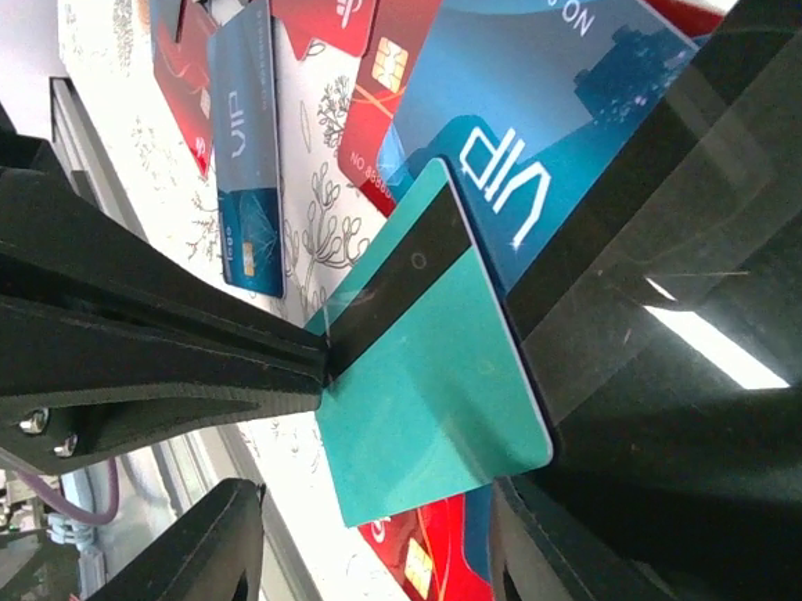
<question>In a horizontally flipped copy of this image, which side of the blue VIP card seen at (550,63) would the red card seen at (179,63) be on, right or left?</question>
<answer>Right.</answer>
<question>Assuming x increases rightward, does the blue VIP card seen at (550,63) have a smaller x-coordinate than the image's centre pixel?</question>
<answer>No.</answer>
